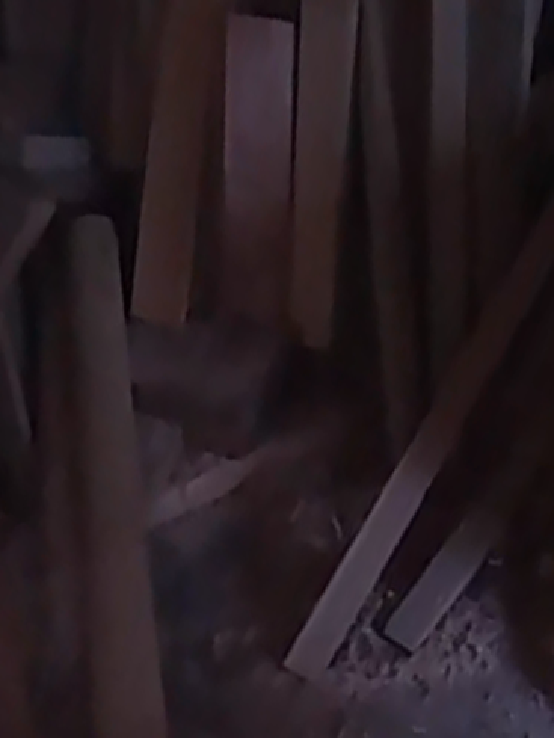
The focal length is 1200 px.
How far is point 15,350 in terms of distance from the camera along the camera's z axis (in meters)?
1.07

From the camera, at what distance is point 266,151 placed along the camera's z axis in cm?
105.1

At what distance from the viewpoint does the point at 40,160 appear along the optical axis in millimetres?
1174

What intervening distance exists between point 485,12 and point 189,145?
0.923 feet

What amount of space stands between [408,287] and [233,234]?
0.16m

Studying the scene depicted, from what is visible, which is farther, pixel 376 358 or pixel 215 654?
pixel 376 358

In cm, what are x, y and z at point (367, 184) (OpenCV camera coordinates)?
(7.8, -15.7, 102.5)

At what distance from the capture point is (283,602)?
0.96m

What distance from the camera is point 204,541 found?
1.02 metres

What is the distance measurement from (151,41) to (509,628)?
605 millimetres

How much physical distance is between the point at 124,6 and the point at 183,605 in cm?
55.8

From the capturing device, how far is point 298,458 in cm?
105.8

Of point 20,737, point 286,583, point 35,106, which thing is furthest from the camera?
point 35,106

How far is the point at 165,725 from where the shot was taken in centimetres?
84.6

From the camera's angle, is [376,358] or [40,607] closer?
[40,607]

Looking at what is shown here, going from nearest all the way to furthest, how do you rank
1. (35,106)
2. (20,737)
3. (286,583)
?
1. (20,737)
2. (286,583)
3. (35,106)

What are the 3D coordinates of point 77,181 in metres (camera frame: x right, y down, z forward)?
(-0.190, -0.179, 1.169)

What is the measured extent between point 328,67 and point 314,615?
0.46 meters

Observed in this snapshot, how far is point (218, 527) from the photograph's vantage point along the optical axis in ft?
3.39

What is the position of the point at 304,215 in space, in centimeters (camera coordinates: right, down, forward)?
(2.4, -13.5, 105.4)

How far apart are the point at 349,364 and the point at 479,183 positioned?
0.638ft

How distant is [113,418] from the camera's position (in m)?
1.04
